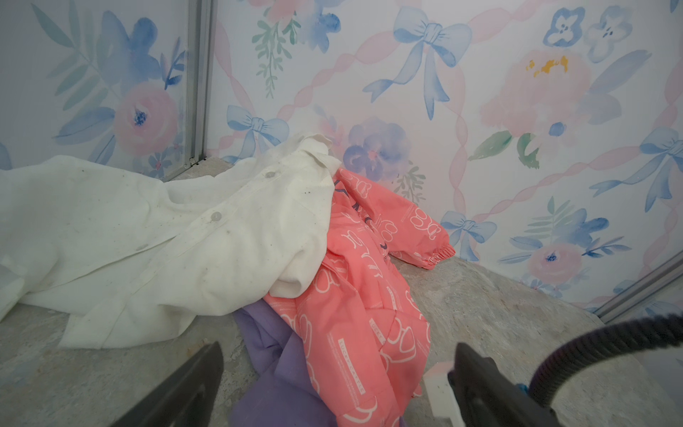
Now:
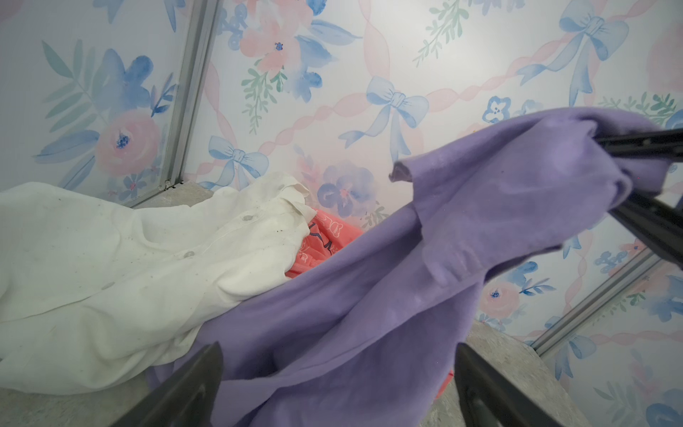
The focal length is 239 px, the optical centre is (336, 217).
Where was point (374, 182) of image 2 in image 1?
[405, 139]
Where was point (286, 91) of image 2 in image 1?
[300, 42]
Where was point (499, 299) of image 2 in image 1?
[557, 263]
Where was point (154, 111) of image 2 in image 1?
[166, 83]
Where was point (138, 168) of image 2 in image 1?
[161, 146]
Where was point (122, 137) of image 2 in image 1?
[138, 113]
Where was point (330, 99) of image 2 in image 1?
[351, 45]
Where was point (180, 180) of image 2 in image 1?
[204, 157]
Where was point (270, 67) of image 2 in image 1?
[281, 15]
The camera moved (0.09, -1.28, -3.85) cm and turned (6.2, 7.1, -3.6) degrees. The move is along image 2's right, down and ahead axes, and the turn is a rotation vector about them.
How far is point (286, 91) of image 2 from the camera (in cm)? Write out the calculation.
Same point in image 1: (300, 42)
Lens distortion: small, but non-square pixels can throw off triangulation
Depth ≈ 52.2 cm
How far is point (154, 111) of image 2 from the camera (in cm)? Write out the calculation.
Same point in image 1: (166, 83)
Lens distortion: small, but non-square pixels can throw off triangulation
Depth ≈ 45.3 cm
